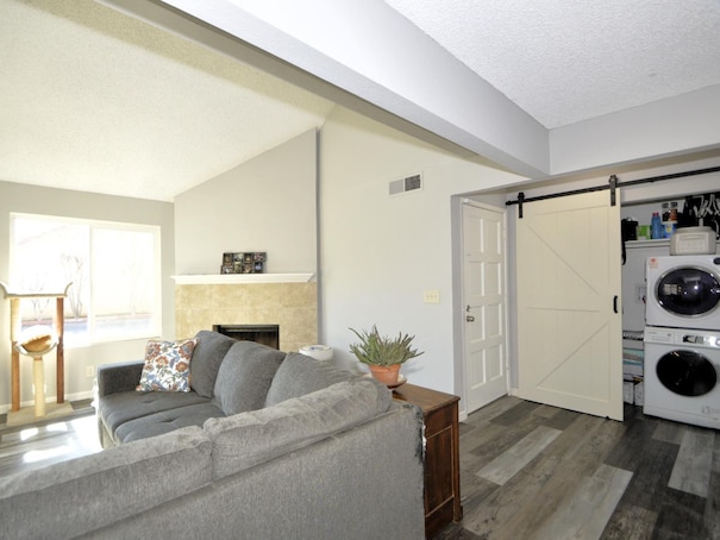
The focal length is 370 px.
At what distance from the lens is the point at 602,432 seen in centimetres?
302

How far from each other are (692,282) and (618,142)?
155 cm

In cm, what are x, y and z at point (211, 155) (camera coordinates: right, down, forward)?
(-170, -131, 428)

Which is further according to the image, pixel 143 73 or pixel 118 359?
pixel 118 359

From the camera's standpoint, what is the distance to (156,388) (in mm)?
2924

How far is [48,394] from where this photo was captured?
13.5ft

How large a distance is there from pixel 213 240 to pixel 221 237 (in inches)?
4.8

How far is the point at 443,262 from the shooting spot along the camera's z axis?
11.0 ft

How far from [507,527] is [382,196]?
113 inches

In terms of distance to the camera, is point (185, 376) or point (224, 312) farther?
point (224, 312)

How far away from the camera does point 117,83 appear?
9.19 feet

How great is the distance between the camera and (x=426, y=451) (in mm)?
1821

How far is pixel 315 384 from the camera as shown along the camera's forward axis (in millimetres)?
1875

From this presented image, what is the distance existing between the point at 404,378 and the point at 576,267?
92.2 inches

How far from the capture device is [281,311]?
14.3 feet

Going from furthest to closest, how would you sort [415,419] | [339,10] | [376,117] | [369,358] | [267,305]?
1. [267,305]
2. [376,117]
3. [369,358]
4. [415,419]
5. [339,10]

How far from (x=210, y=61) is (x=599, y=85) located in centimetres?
268

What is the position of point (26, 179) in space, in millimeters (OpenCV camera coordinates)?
(-3456, -943, 3916)

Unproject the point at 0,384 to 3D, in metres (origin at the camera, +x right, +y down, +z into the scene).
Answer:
(-3.66, 1.17, 3.85)

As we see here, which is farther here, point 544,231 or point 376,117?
point 544,231

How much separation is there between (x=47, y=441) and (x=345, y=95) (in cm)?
370

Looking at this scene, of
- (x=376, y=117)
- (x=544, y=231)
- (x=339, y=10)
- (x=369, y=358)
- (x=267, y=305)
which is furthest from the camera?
(x=267, y=305)

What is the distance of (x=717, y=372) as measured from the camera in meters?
2.92
